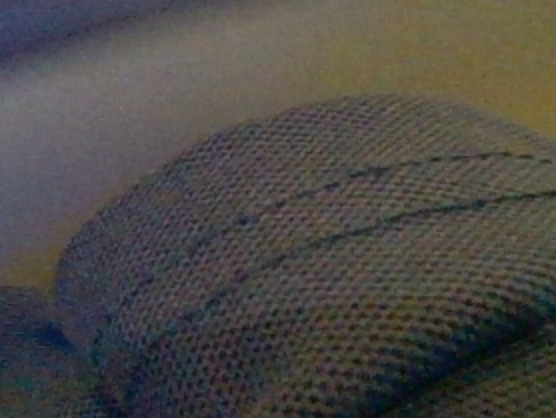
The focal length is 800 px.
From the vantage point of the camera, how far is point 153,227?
79 mm

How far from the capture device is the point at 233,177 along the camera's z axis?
0.08m

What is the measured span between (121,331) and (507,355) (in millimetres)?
33

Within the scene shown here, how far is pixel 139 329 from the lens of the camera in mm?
71

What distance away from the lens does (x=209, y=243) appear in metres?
0.07

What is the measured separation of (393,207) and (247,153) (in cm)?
1.7

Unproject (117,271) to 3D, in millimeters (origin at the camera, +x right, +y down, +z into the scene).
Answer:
(-16, 6, 79)

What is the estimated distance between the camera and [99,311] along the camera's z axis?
7.8 centimetres

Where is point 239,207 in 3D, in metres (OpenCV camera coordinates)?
(-0.004, 0.000, 0.075)

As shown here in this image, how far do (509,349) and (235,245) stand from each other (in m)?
0.02

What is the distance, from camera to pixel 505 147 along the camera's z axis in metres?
0.08

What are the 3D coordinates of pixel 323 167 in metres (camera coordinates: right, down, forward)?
(0.004, -0.004, 0.076)

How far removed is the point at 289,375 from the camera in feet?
0.20

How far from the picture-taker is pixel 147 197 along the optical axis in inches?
3.30

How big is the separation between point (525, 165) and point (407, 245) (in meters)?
0.02

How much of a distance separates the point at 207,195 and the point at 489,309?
29 millimetres

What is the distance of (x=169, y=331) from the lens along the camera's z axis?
2.70 inches
